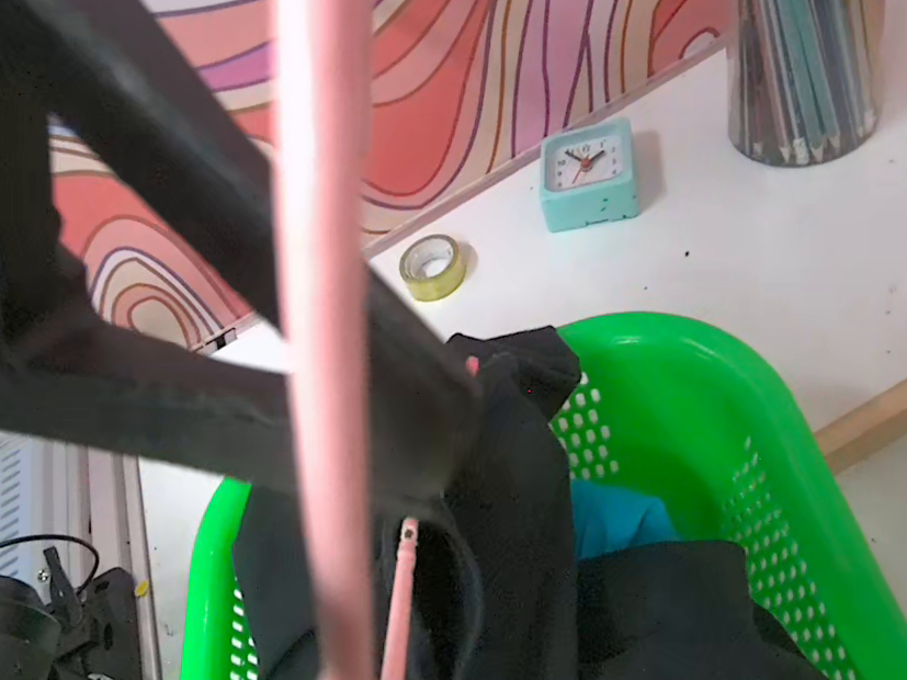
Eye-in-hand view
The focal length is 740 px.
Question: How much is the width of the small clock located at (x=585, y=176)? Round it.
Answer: 6 cm

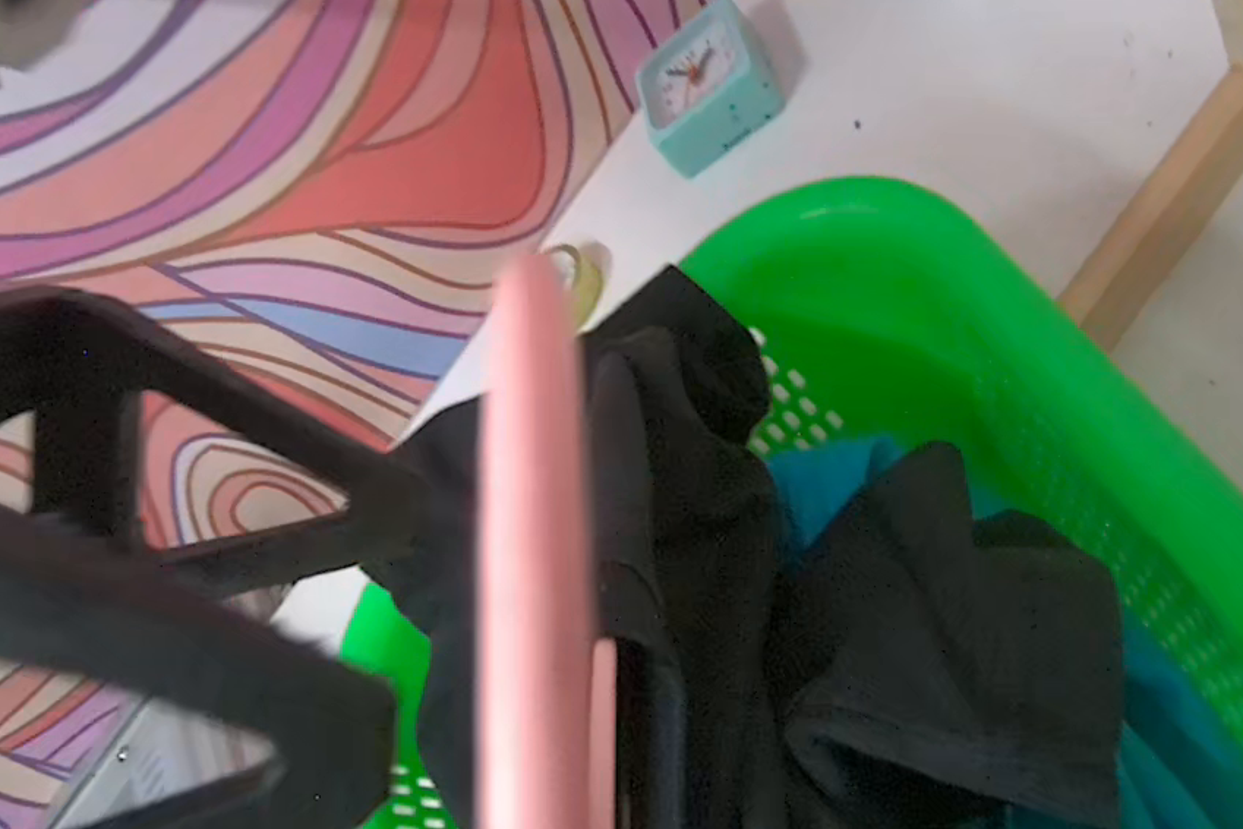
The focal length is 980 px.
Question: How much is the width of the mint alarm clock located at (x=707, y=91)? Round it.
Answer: 7 cm

